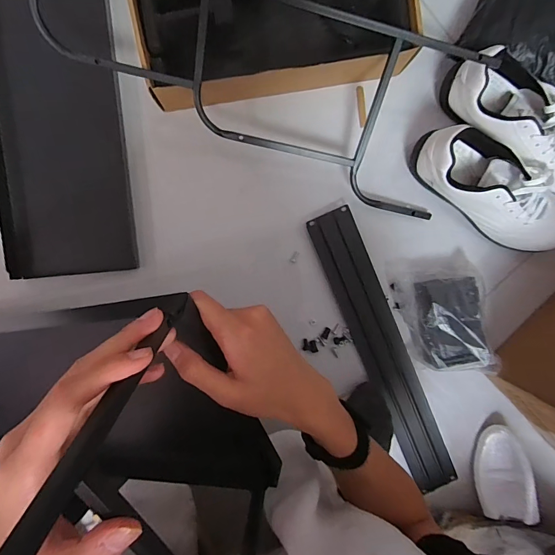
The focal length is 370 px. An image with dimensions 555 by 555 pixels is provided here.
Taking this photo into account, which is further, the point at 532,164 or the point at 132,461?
the point at 532,164

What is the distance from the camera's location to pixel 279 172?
55.6 centimetres

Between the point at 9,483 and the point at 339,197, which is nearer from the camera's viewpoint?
the point at 9,483

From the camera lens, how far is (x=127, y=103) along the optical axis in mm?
548

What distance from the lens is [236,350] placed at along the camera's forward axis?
0.277 meters

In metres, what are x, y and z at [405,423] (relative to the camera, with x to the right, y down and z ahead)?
(0.207, 0.237, 0.607)

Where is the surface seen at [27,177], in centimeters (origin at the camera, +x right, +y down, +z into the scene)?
(-37.0, -14.7, 55.3)

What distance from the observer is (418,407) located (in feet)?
1.994

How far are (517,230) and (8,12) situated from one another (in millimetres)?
790

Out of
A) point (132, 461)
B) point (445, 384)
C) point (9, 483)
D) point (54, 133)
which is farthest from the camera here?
point (445, 384)

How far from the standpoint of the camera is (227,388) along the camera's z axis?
282 millimetres

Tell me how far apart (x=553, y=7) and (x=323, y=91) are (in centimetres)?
31.3

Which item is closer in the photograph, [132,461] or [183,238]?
[132,461]

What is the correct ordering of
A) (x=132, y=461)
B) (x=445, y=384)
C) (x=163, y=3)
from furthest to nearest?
(x=445, y=384) > (x=163, y=3) > (x=132, y=461)

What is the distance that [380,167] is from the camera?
551 mm

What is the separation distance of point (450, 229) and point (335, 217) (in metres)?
0.191

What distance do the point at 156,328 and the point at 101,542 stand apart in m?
0.115

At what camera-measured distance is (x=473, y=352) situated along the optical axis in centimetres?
54.9

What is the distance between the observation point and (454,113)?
54.8 cm

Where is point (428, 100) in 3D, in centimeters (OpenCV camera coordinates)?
(23.5, -27.5, 58.2)

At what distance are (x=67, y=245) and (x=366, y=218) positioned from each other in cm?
46.6

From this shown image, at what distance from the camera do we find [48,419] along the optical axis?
0.194 meters

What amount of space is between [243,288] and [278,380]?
29.9 centimetres
